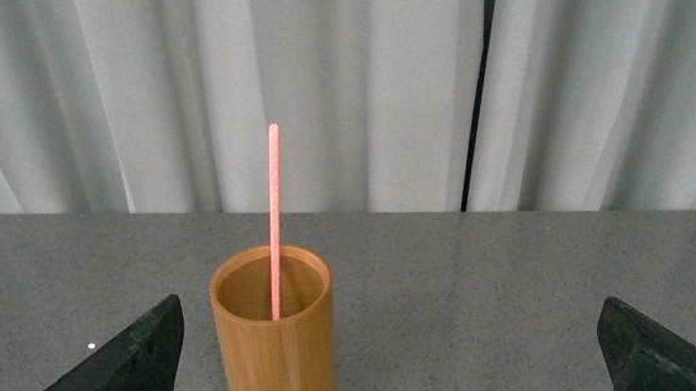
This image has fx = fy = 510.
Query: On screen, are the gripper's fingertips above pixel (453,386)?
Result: yes
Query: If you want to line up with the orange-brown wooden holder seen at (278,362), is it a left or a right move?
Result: left
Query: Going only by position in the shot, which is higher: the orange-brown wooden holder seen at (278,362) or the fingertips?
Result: the fingertips
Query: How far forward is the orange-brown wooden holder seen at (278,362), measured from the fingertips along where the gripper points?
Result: 14.7 centimetres
